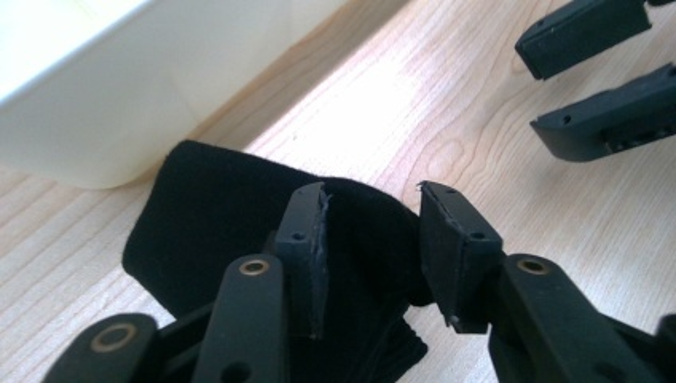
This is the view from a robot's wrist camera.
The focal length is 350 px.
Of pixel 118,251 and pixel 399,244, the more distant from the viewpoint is pixel 118,251.
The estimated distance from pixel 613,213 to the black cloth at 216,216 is 18.3 cm.
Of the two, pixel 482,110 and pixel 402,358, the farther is pixel 482,110.
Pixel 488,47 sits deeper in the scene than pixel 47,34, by 4.0 cm.
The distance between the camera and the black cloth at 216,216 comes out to 10.4 cm.
